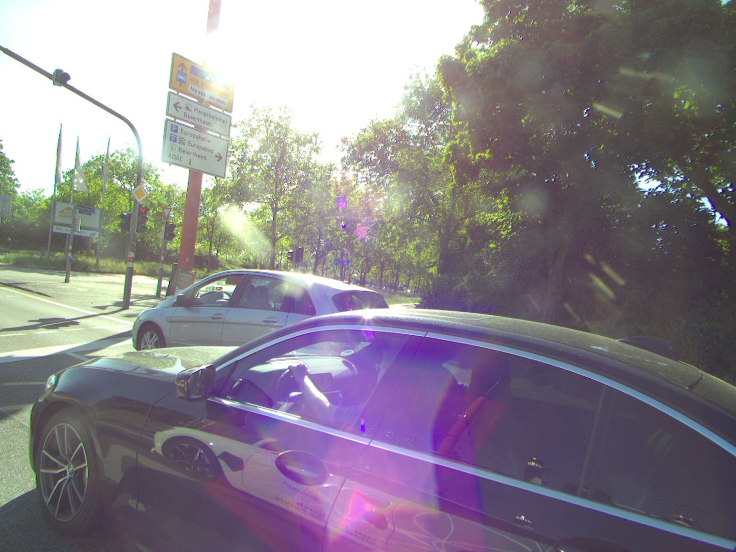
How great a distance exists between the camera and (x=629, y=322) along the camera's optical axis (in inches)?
514

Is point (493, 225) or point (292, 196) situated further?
point (292, 196)

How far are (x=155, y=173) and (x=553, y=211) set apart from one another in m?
36.1

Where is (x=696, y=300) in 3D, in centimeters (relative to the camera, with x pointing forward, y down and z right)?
(1349, 69, 940)

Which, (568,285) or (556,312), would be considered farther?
(568,285)

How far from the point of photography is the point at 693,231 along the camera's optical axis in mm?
11621

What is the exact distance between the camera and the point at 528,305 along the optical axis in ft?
52.4

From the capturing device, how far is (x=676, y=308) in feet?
41.8

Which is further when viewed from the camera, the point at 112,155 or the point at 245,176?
the point at 112,155

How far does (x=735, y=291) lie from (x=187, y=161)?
16050mm

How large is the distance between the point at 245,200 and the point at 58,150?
45.8 ft

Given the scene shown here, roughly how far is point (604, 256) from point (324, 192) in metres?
22.2

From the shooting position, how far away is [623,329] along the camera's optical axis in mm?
12495

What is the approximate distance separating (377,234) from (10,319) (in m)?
24.2

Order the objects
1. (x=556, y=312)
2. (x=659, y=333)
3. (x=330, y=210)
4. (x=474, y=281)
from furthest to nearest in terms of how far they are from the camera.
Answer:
(x=330, y=210)
(x=474, y=281)
(x=556, y=312)
(x=659, y=333)

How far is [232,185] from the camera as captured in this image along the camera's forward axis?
36.5m

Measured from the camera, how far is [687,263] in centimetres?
1397

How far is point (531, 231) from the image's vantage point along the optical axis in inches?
520

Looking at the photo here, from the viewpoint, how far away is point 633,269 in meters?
15.4

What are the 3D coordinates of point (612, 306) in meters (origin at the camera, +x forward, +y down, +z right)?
(13.52, 0.86, 7.07)

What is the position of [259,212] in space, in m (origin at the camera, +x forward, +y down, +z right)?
(41.04, -5.55, -9.88)

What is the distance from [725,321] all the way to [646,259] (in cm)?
427

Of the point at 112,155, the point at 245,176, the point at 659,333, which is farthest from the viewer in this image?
the point at 112,155
